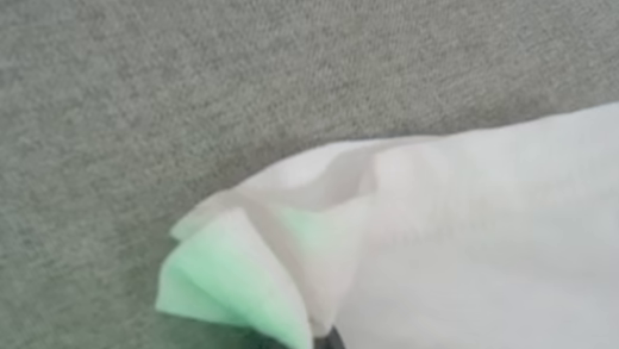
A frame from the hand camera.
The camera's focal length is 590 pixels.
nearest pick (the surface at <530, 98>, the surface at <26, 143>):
The surface at <26, 143>.
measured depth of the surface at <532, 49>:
159 mm.
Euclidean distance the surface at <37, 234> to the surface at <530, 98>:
122 mm.
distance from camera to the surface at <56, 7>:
104 mm.
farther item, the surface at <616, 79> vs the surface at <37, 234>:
The surface at <616, 79>.
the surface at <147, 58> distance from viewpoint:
108 mm.
